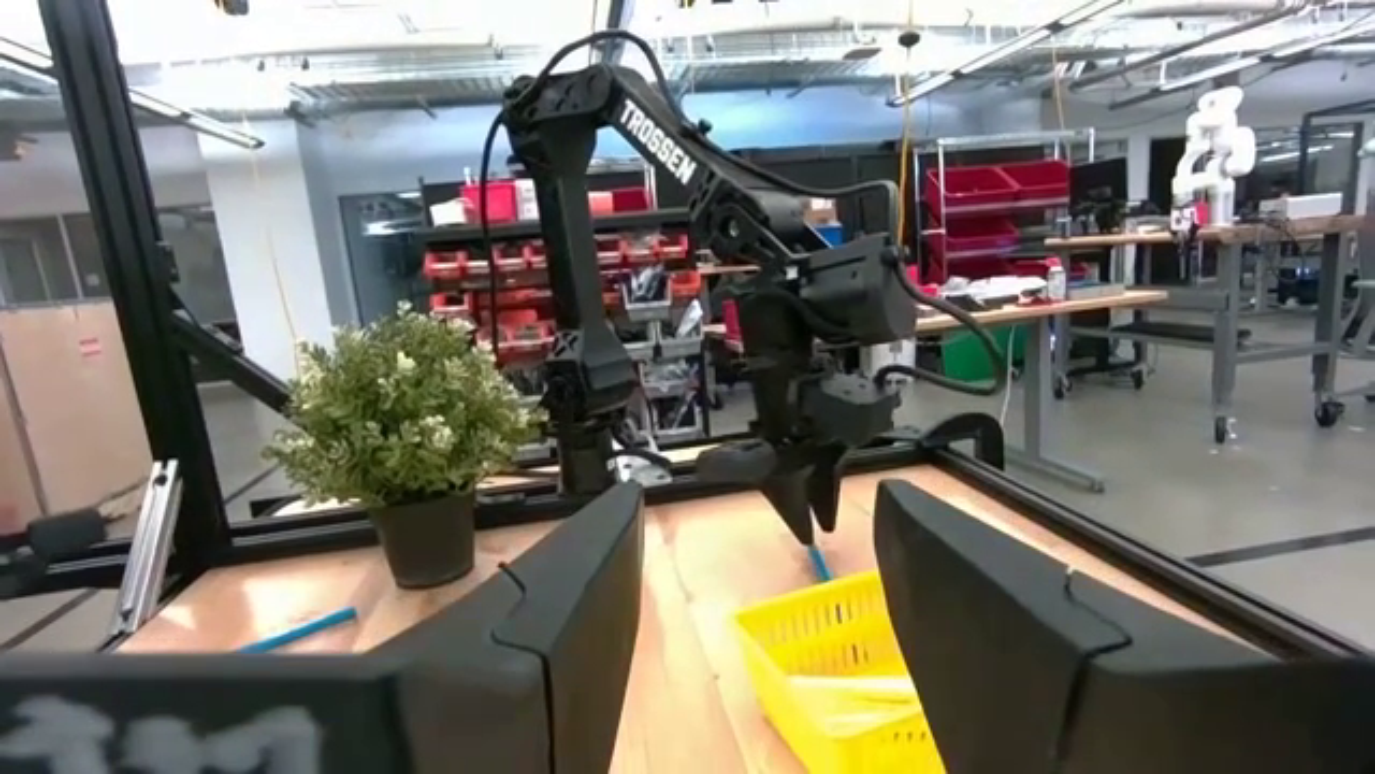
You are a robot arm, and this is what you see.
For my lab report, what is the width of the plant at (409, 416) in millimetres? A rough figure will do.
175 mm.
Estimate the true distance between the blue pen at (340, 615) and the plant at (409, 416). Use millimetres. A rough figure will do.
163 mm.
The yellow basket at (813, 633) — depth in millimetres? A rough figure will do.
384 mm.
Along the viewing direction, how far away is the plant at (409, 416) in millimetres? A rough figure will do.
505 mm.
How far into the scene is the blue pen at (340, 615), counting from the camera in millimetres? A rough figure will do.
519 mm.
